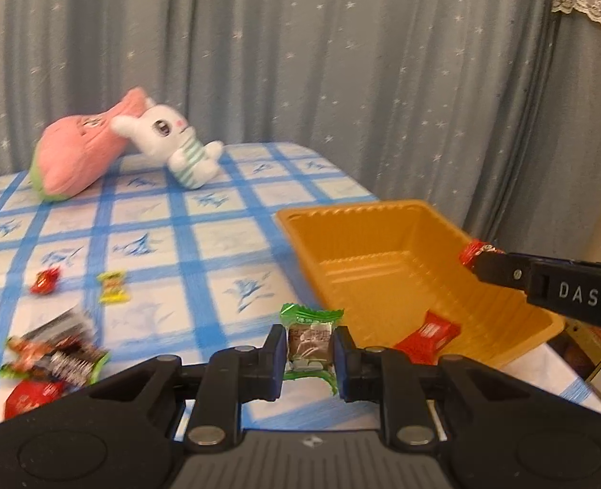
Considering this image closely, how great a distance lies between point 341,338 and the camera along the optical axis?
12.4 cm

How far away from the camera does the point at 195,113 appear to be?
761 mm

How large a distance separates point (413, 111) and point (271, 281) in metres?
0.89

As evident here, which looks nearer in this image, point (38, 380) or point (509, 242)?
point (38, 380)

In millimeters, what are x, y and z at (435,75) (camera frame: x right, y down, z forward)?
(420, -529, 973)

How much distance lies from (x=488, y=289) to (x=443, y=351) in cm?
9.4

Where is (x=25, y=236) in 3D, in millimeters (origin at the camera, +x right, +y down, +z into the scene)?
(-403, -12, 409)

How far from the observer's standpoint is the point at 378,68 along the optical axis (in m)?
0.85

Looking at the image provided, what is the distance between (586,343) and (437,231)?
1215mm

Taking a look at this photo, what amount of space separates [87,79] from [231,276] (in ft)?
2.13

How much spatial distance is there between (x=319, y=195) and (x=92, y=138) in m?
0.39

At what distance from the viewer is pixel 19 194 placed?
1.697 feet

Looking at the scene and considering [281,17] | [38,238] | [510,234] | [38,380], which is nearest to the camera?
[38,380]

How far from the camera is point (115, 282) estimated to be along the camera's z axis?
35.6 cm

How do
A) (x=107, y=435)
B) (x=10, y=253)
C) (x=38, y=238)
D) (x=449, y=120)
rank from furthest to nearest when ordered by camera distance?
(x=449, y=120) → (x=38, y=238) → (x=10, y=253) → (x=107, y=435)

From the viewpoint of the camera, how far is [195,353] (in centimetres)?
30.2

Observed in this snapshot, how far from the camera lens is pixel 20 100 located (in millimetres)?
561

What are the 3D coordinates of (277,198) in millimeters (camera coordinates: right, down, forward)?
(-38, -74, 573)

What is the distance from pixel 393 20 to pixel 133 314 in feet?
3.09

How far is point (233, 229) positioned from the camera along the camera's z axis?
1.579 ft

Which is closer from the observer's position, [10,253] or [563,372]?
[563,372]

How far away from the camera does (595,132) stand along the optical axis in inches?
32.88

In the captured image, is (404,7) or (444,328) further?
(404,7)
